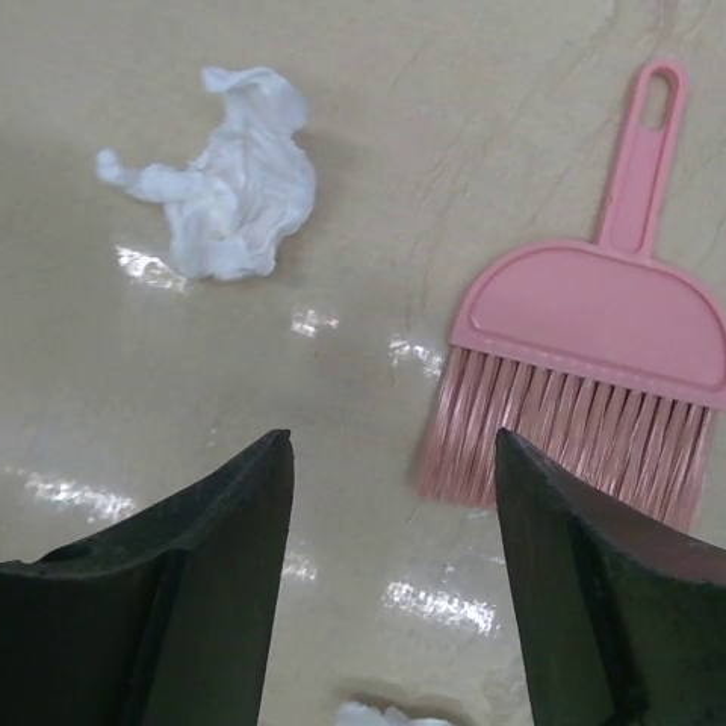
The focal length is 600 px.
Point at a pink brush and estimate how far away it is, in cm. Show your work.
Position in the image: (593, 351)
Edge pixels: (493, 265), (725, 318)
Size in the image = sqrt((725 - 493)^2 + (318 - 265)^2) = 238 px
Actual size: about 10.2 cm
Depth = focal length * actual size / size in the image = 600 * 10.2 / 238 = 25.7 cm
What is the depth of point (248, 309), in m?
0.235
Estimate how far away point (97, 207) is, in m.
0.229
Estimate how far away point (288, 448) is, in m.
0.141
